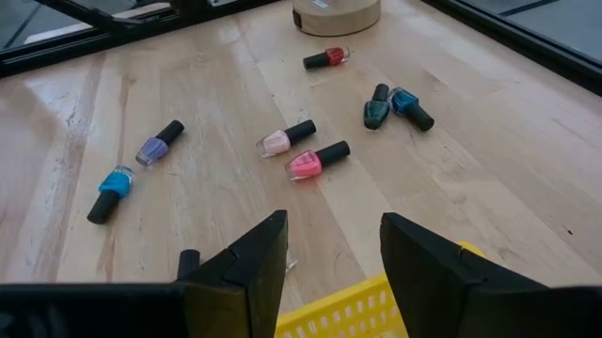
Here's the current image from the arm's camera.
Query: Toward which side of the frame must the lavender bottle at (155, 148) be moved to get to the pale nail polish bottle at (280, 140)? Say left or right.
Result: right
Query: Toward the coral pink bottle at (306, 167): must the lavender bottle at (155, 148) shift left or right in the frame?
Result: right
